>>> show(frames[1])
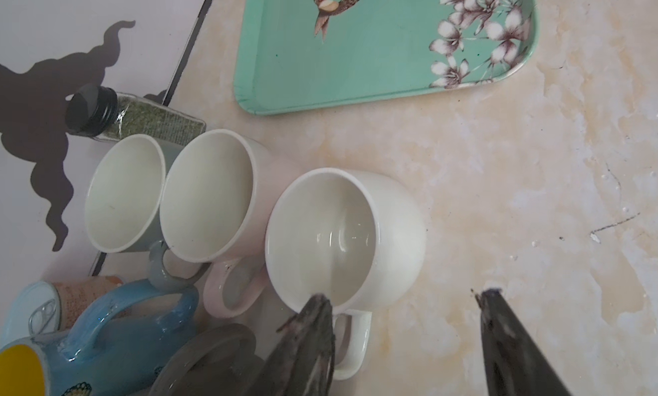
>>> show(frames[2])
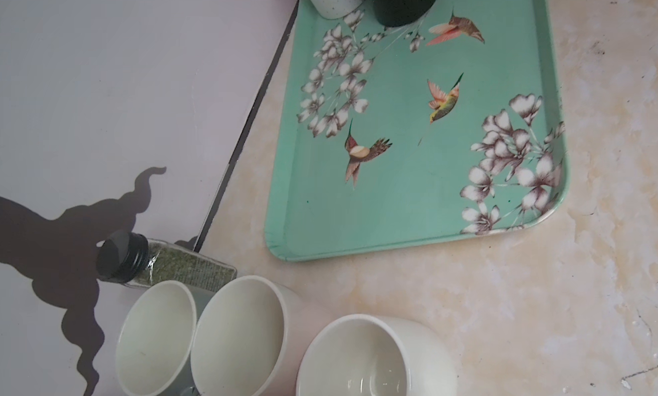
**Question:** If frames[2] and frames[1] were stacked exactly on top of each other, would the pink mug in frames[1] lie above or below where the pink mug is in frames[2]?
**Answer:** above

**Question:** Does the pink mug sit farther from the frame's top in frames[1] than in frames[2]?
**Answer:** no

